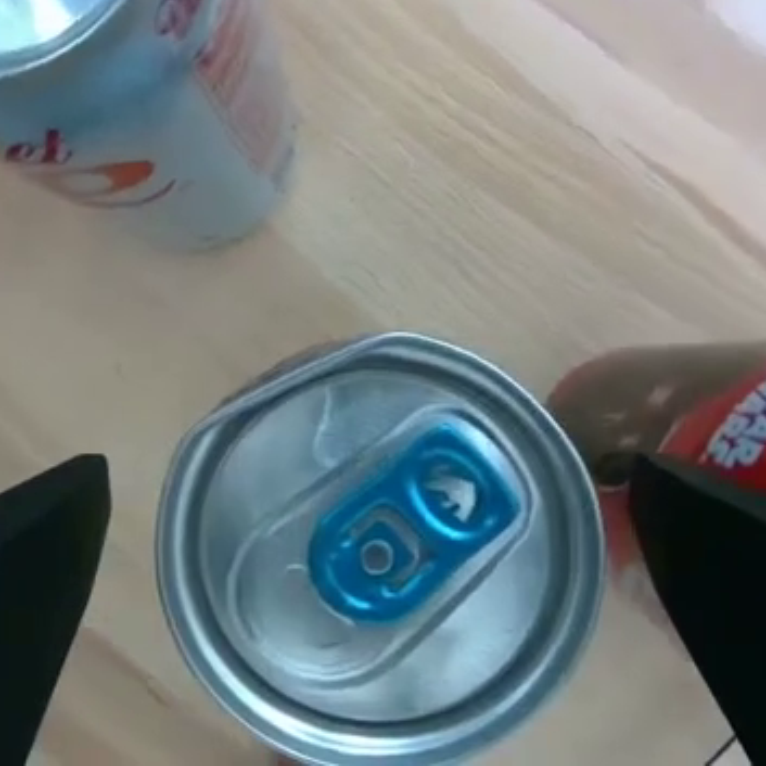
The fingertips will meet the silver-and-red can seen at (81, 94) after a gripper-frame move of 4.6 cm left, 5.8 cm up and 1.4 cm forward.
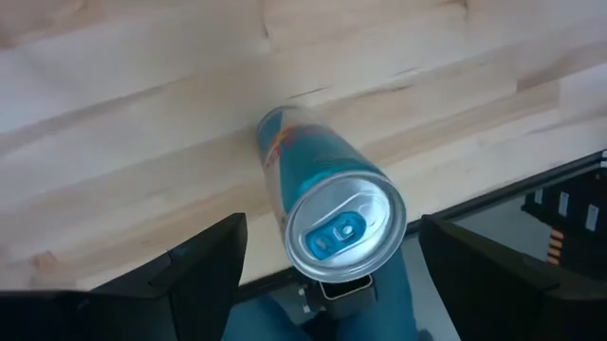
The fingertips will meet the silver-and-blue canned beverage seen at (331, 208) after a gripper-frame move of 0.0 cm left, 0.2 cm up and 1.0 cm forward.
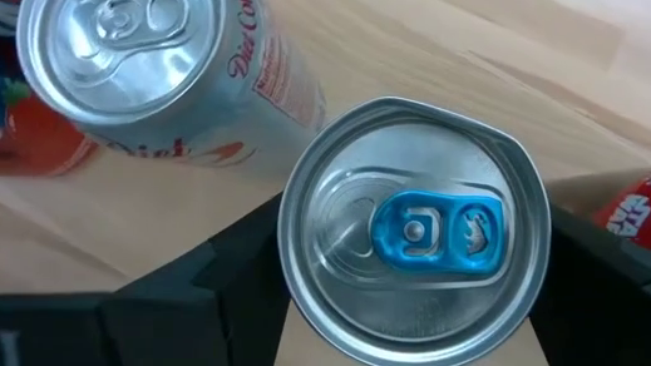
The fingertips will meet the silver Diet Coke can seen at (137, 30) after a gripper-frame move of 6.8 cm left, 4.7 cm up and 0.5 cm forward.
